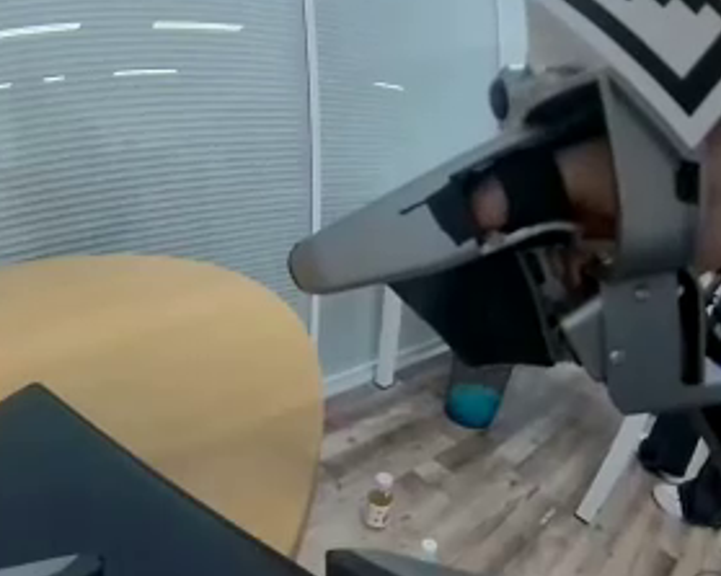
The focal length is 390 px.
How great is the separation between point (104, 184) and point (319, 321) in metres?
0.88

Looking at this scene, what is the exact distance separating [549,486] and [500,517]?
10.51 inches

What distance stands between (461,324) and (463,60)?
6.124 ft

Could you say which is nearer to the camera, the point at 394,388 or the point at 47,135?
the point at 47,135

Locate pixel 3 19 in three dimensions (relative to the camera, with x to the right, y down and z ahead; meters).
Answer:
(-0.714, -0.671, 0.566)

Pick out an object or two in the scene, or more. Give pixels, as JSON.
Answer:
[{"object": "notebook", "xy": [73, 543]}]

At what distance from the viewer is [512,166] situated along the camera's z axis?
0.13m

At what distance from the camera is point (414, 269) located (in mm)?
142

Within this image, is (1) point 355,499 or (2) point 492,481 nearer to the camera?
(1) point 355,499

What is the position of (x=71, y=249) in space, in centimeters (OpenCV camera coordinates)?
(-69.3, -12.4, 78.8)

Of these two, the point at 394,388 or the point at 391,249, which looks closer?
the point at 391,249

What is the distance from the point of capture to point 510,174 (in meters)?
0.13

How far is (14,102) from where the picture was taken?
628mm

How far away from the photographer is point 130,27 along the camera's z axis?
0.79 m

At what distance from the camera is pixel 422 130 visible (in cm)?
160.1

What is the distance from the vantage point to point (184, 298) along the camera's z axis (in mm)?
402

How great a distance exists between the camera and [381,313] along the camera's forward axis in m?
1.71

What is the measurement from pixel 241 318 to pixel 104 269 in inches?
12.95
